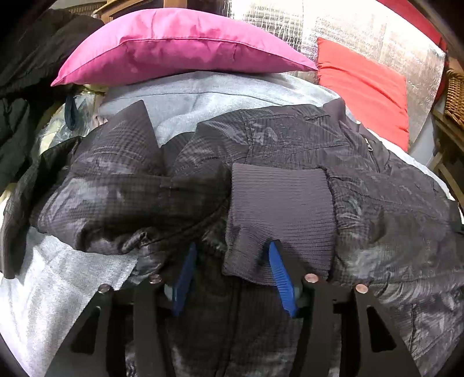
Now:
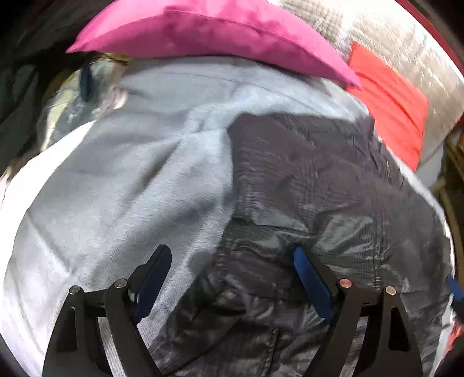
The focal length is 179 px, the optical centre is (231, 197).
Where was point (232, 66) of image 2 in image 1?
[192, 80]
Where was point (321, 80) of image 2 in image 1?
[282, 76]
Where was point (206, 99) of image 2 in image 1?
[173, 113]
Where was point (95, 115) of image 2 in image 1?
hidden
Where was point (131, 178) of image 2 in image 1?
hidden
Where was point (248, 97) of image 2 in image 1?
[208, 103]
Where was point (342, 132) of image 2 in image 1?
[306, 116]
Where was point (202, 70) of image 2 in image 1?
[166, 88]
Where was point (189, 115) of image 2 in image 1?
[159, 130]
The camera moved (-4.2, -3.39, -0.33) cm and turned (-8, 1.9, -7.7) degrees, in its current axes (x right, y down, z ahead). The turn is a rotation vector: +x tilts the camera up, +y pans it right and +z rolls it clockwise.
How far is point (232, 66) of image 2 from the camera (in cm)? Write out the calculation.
In image 1: (192, 80)
Lens distortion: too large to triangulate
Estimated depth ≈ 20.4 cm
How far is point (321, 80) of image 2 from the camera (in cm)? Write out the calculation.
In image 1: (282, 76)
Lens distortion: too large to triangulate
Estimated depth ≈ 23.3 cm
